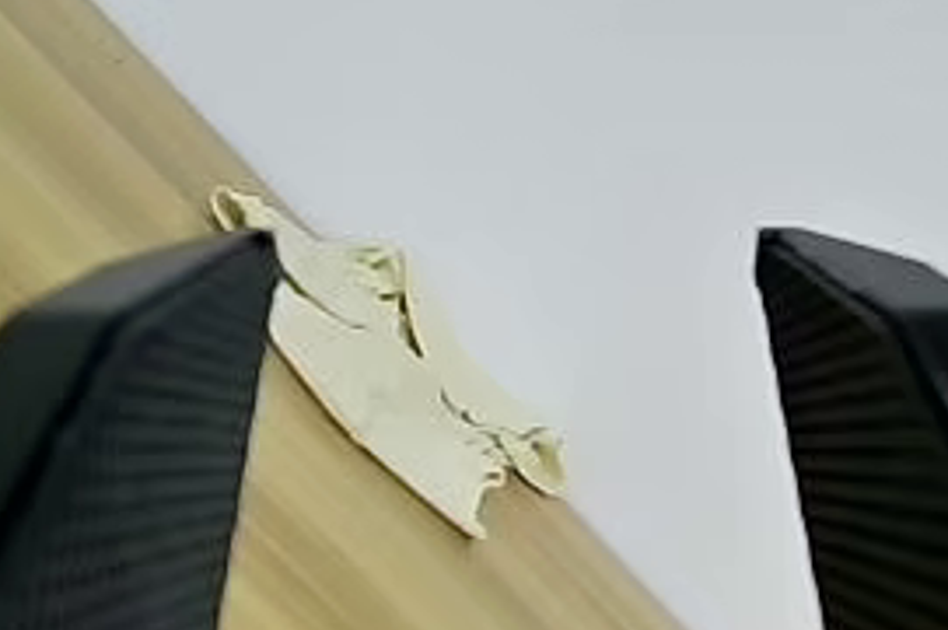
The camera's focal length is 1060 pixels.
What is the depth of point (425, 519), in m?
0.534
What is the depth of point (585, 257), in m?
0.646
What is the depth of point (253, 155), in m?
0.634
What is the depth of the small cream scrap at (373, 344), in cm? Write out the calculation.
True size ≈ 22.1 cm
Opposite edges: (244, 191), (495, 487)
Size in pixels = √((495 - 244)² + (487 - 191)²) = 388 px
Depth = focal length · true size / size in pixels = 1060 · 22.1 / 388 = 60.4 cm
